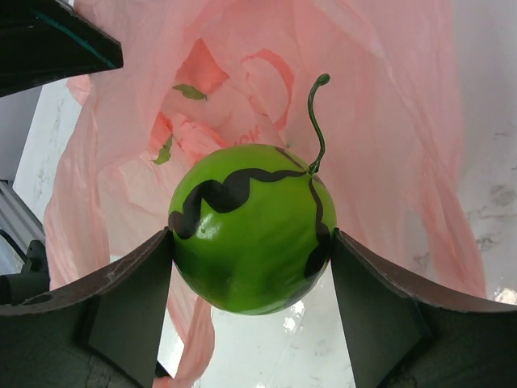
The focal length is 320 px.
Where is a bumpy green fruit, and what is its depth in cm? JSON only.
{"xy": [252, 212], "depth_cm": 12.5}
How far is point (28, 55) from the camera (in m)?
0.136
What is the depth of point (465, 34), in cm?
20.9
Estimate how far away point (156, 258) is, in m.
0.117
